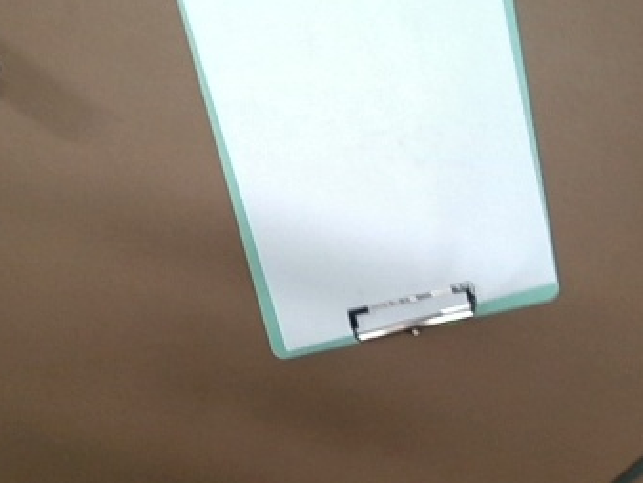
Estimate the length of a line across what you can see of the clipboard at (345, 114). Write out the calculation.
Physical size ≈ 22.1 cm
Opposite edges: (216, 144), (523, 73)
Size in pixels = √((523 − 216)² + (144 − 73)²) = 315 px
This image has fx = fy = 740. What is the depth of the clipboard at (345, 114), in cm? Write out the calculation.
Depth = focal length × physical size / size in pixels = 740 × 22.1 / 315 = 51.9 cm
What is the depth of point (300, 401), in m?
0.591
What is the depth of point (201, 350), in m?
0.585
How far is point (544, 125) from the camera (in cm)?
52.0
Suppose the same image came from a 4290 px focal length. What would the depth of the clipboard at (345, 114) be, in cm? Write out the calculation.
Depth = focal length × physical size / size in pixels = 4290 × 22.1 / 315 = 301.0 cm
